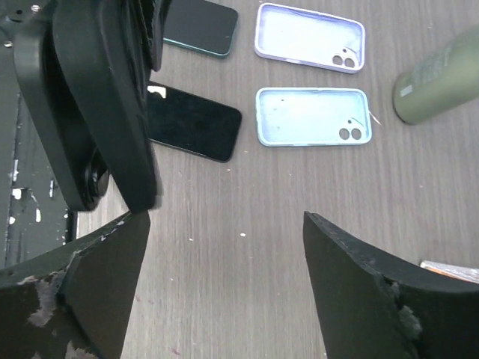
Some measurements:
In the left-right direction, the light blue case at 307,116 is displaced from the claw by 0.102 metres to the right.
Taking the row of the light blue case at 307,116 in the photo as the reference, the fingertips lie below it.
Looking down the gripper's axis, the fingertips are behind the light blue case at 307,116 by 0.251 metres.
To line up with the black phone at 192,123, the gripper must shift left.
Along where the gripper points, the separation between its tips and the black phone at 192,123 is 0.222 metres.
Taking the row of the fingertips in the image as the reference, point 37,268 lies below it.
